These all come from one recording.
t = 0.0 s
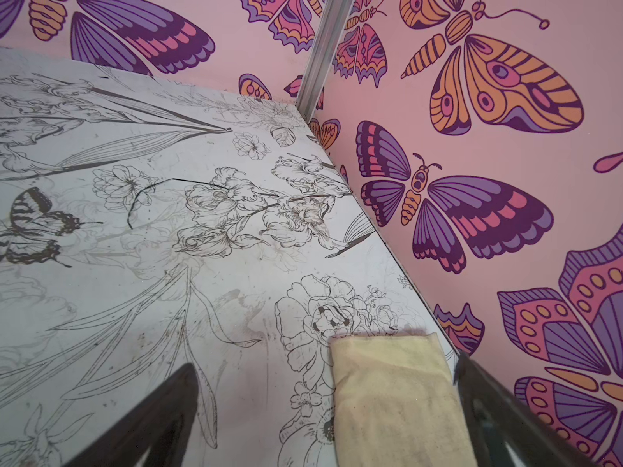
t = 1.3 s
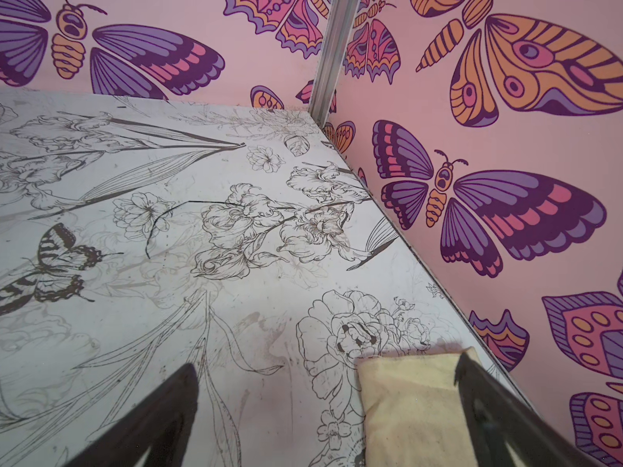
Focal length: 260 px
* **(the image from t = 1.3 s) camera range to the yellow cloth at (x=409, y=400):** 21.3 cm
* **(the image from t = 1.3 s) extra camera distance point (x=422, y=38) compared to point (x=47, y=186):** 7.3 cm
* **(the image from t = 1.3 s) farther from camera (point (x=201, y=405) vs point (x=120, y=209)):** Point (x=120, y=209)
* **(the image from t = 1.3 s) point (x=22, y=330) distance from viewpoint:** 19.6 cm
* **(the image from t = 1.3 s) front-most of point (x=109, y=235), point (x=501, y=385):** Point (x=501, y=385)
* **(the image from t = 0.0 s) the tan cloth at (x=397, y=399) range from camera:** 23.0 cm
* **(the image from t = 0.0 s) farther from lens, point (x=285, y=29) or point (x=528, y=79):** Point (x=285, y=29)
